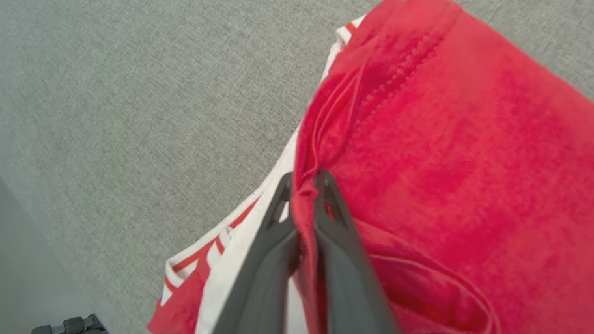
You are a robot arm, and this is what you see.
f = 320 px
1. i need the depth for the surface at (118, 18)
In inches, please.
Close to 8.2 in.
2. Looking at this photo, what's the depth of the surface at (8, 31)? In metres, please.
About 0.243 m.
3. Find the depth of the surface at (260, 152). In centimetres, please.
Maybe 15.9 cm.
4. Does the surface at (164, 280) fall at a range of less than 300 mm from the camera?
Yes.
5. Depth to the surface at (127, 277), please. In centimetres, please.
Roughly 17.5 cm.
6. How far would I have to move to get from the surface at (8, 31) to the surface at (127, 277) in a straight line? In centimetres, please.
Best guess: 22.9 cm.
